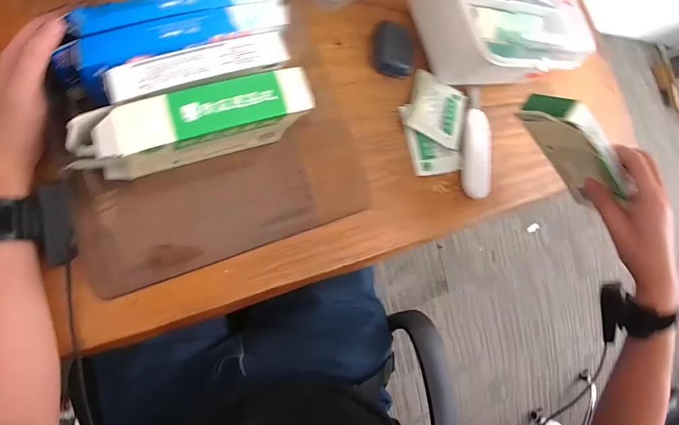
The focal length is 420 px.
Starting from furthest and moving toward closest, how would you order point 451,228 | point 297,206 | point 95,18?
point 451,228 → point 297,206 → point 95,18

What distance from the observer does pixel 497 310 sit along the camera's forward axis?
1469 millimetres

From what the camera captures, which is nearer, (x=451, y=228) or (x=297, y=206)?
(x=297, y=206)

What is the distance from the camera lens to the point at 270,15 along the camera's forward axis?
307 mm

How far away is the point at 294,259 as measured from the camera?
1.325 feet

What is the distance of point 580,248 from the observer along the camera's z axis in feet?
5.61

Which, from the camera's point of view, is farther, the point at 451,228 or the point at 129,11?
the point at 451,228

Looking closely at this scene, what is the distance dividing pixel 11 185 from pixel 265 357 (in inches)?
13.87

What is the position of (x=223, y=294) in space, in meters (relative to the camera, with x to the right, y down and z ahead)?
(-0.107, 0.077, 0.371)

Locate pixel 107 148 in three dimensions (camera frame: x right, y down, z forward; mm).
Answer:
(-162, -45, 256)

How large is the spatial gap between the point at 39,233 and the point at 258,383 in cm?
28.9

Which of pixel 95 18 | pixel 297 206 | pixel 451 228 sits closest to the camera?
pixel 95 18

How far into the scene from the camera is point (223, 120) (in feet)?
0.94

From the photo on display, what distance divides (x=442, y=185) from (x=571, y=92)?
381 mm

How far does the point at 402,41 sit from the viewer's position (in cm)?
47.7

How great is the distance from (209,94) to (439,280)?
1.21 metres

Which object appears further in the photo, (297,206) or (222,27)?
(297,206)

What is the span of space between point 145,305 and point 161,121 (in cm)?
17.0

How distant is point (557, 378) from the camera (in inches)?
62.16

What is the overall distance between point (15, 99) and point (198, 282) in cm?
22.5

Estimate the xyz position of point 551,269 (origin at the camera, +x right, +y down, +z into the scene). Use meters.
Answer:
(0.927, 0.247, 1.621)

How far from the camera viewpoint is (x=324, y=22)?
0.45 meters

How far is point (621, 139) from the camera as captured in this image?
2.345 feet
